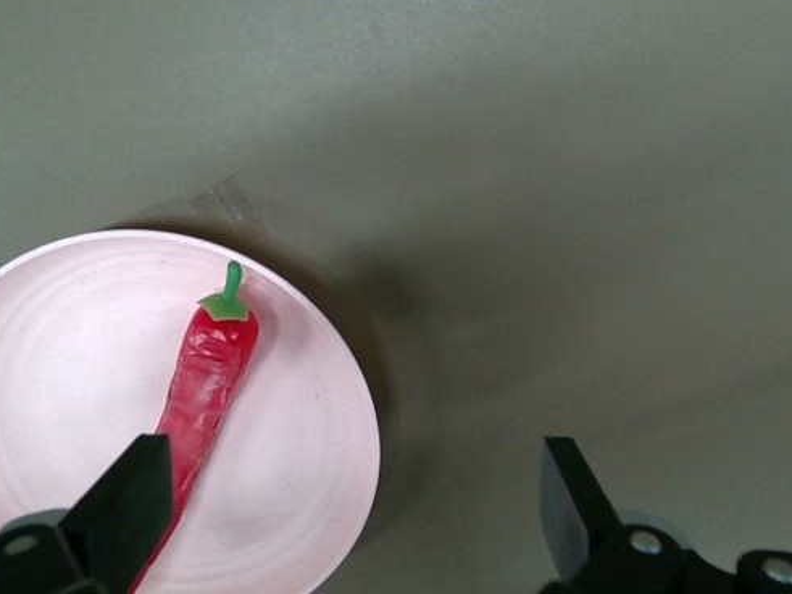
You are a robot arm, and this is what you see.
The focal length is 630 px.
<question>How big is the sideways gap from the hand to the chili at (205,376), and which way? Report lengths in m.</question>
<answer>Left: 0.072 metres</answer>
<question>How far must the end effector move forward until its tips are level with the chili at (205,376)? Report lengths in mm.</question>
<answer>About 101 millimetres</answer>
